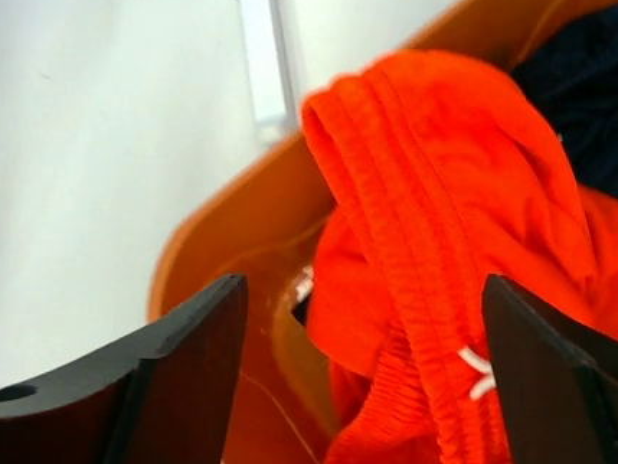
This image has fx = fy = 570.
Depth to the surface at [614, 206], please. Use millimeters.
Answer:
about 331 mm
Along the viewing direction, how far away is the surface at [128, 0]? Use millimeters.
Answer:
about 588 mm
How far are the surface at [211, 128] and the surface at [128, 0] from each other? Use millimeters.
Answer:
about 182 mm
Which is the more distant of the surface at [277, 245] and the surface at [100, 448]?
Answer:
the surface at [277, 245]
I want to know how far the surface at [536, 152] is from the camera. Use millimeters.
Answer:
about 279 mm
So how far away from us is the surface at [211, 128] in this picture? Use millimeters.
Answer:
about 523 mm
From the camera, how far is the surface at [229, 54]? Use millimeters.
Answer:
about 537 mm
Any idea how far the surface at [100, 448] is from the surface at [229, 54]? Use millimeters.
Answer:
about 505 mm
